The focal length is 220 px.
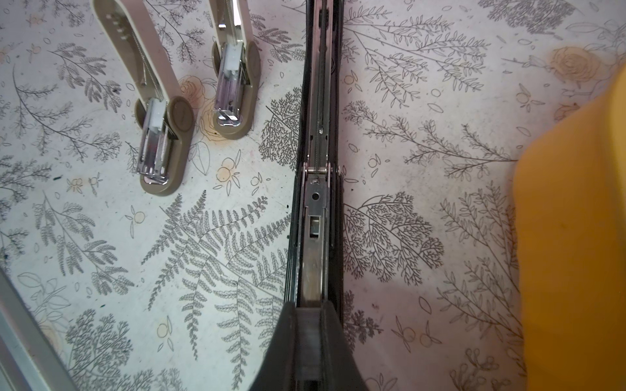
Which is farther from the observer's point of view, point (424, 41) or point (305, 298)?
point (424, 41)

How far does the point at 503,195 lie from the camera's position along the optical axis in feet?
0.443

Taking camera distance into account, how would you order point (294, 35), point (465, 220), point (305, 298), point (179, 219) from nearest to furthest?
point (305, 298), point (465, 220), point (179, 219), point (294, 35)

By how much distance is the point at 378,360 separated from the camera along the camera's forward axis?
0.399 feet

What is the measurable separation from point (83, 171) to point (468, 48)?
0.308 meters

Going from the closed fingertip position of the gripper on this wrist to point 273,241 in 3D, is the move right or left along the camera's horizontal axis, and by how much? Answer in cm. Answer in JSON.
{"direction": "left", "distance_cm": 2.2}

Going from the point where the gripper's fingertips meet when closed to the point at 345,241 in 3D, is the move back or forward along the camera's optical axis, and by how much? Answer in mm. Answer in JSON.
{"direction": "forward", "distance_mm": 44}

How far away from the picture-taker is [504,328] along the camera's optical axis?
0.119 m

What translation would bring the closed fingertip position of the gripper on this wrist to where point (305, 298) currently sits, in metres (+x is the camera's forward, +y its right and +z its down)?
(0.014, -0.001, 0.000)

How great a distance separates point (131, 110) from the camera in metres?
0.182

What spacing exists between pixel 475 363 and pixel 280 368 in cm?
11.8

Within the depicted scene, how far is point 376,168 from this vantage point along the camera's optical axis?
14.8cm

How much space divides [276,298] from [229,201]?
69mm

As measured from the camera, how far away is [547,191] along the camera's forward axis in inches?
4.03

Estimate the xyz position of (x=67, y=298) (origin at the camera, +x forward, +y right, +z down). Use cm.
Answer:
(14.9, -16.5, 7.0)

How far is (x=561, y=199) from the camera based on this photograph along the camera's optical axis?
0.311ft

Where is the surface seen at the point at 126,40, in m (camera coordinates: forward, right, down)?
(0.131, -0.109, -0.084)

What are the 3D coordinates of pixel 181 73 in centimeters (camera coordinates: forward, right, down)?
(18.6, -10.8, -9.3)

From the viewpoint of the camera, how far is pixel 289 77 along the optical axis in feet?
0.567

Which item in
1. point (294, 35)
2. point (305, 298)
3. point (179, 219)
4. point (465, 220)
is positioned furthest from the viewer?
point (294, 35)

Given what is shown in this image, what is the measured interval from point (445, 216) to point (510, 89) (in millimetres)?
98

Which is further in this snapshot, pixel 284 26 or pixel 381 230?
pixel 284 26

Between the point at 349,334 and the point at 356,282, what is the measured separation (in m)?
0.027

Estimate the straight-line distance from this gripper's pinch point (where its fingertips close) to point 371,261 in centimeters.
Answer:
5.7

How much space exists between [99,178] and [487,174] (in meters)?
0.278

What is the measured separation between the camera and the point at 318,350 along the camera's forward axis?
3.15 inches

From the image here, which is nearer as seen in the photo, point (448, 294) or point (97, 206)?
point (448, 294)
